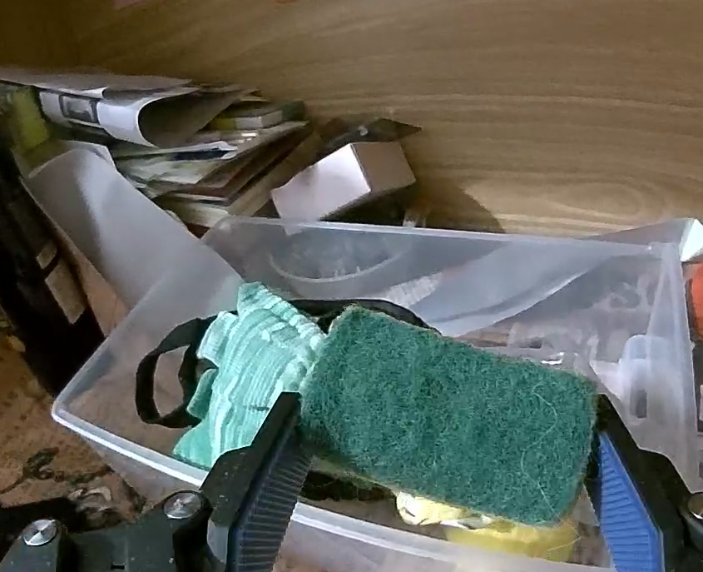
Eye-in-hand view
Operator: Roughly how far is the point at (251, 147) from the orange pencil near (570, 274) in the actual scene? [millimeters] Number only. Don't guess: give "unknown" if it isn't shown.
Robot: unknown
Operator: camera to the point at (120, 37) distance pls
[millimeters] Number only.
Robot: 420
Operator: Looking at this photo, is the mint-green cloth or the point at (51, 92) farther from where the picture was taken? Don't guess: give "unknown" if it isn't shown.
Robot: point at (51, 92)
